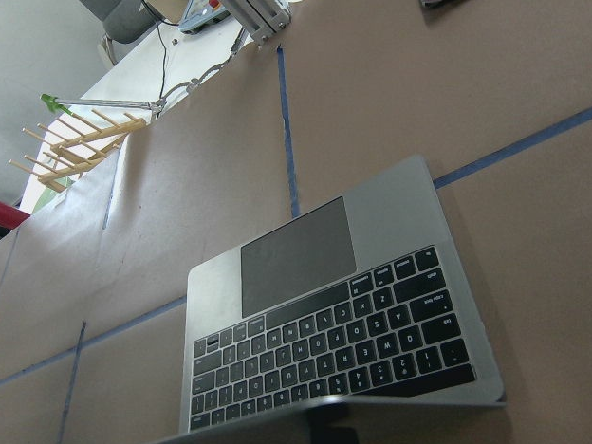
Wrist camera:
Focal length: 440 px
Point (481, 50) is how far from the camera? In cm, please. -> I'd say 41.0 cm.
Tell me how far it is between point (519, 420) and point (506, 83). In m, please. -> roughly 0.269 m
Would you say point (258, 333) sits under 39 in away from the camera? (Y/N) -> Y.
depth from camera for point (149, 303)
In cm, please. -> Around 56.6 cm.
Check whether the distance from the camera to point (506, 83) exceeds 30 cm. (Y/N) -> Y.
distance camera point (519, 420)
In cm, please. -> The camera is 26.8 cm from point (519, 420).
